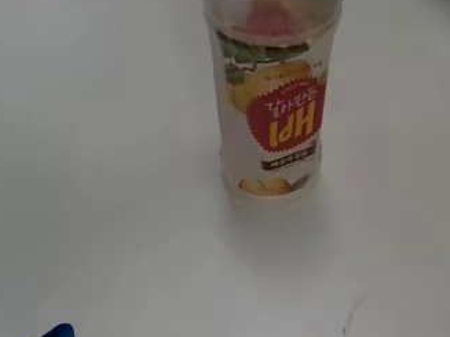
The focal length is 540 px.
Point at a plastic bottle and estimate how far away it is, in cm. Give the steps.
Pixel: (274, 25)
Opposite edges: (204, 9), (336, 28)
Size in the image = √((336 - 204)² + (28 - 9)²) = 133 px
Physical size ≈ 6.1 cm
Depth = focal length × physical size / size in the image = 540 × 6.1 / 133 = 24.8 cm
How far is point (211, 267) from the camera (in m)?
0.33
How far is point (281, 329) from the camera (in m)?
0.31
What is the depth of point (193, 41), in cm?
44.5
